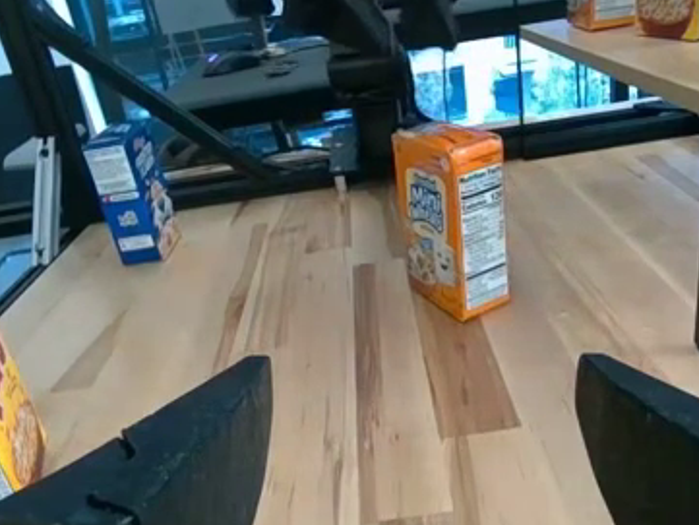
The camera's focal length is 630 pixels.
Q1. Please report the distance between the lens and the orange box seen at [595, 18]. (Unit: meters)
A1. It's 0.551 meters away.

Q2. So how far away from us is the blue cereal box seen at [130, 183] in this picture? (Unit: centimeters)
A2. I'd estimate 57.5 centimeters.

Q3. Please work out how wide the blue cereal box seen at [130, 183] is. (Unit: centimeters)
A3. About 6.9 centimeters across.

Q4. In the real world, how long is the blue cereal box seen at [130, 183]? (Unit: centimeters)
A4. Around 12.9 centimeters long.

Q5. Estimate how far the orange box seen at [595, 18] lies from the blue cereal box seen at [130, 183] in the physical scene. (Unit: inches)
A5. ~17.4 inches

